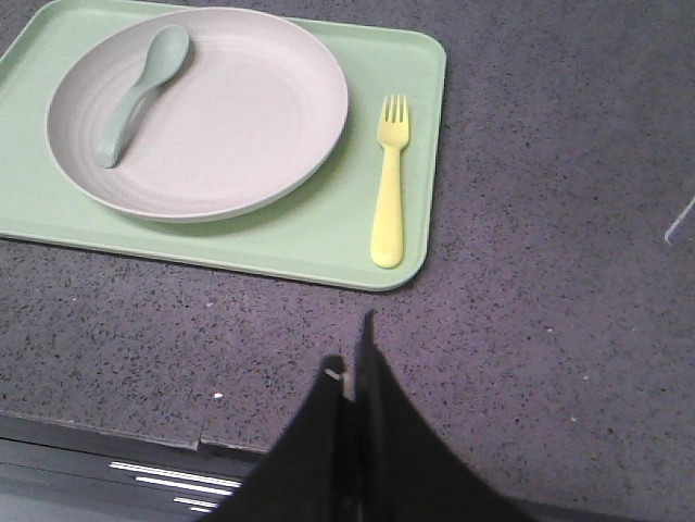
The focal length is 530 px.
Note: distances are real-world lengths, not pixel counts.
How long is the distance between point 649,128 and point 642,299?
6.39 inches

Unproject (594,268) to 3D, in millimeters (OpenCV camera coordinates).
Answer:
(169, 13, 364)

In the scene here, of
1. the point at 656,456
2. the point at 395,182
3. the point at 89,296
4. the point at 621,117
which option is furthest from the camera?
the point at 621,117

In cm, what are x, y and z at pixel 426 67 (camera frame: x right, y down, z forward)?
(7.2, -15.8, 47.1)

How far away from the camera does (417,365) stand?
1.073 ft

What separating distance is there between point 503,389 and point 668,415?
9.3 centimetres

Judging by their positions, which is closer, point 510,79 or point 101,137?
point 101,137

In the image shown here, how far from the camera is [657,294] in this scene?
353 mm

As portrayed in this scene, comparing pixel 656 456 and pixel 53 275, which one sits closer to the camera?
pixel 656 456

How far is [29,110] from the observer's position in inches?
17.51

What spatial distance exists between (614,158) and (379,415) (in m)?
0.400

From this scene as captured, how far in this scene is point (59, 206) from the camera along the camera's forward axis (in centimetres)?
39.1

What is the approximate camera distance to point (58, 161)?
374 millimetres

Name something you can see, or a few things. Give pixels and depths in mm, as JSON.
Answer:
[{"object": "pale-yellow fork", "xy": [390, 179], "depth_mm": 394}]

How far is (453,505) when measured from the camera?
0.063m

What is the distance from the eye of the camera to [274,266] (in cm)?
35.7

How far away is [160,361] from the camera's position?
1.079 feet

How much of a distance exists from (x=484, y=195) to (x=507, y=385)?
0.473ft
